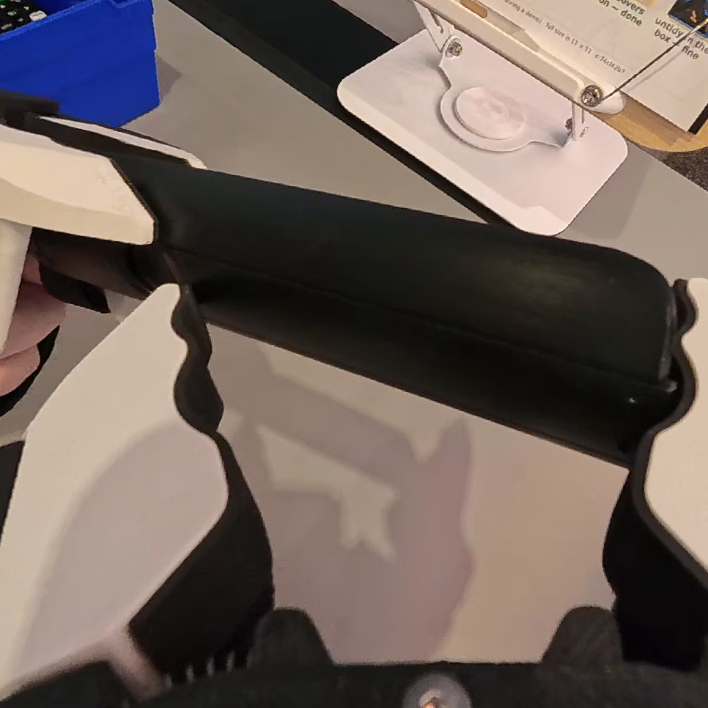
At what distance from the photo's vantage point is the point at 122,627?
68 mm

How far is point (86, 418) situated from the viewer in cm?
9.5

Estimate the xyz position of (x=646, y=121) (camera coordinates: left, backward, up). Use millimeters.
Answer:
(-170, -303, 135)

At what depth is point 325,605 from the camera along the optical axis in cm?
31.3

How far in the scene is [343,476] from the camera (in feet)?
1.12

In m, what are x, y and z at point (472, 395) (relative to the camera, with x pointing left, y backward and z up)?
(-0.024, -0.112, -0.007)

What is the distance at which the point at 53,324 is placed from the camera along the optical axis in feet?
0.76

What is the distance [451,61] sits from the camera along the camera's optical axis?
502 millimetres

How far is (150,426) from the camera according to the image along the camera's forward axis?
9.2 cm

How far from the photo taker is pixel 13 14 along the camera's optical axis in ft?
1.49

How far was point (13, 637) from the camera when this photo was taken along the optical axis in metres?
0.07

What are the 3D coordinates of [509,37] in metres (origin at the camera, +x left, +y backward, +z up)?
(-0.090, -0.310, 0.183)

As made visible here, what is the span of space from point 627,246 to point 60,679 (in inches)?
18.03
